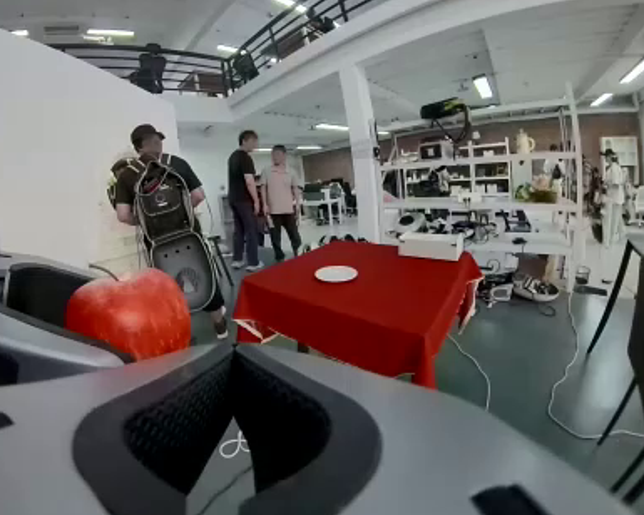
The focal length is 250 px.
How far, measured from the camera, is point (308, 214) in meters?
7.718

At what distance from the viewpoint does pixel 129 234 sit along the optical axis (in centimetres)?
168.3

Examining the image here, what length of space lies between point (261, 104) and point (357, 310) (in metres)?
3.818

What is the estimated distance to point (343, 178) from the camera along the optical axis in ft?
24.554

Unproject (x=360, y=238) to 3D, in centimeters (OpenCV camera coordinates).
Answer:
(47.3, -23.0, 318.7)

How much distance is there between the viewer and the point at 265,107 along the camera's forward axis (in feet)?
11.818

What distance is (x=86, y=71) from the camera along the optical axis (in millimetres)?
1128

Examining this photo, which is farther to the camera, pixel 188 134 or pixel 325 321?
pixel 188 134

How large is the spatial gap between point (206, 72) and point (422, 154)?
3890 mm

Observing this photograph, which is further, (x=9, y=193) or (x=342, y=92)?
(x=342, y=92)

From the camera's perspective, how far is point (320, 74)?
8.960 ft

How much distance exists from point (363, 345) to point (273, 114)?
5.195 meters

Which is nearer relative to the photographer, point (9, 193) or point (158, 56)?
point (9, 193)

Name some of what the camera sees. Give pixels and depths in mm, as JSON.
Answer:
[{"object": "apple", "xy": [131, 313], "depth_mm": 112}, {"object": "table", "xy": [378, 305], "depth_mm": 756}]

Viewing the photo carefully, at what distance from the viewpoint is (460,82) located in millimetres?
3900

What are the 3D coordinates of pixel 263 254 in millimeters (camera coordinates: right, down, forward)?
(-961, -33, 4148)

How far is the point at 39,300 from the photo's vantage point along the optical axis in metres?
0.106

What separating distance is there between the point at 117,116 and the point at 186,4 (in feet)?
16.286
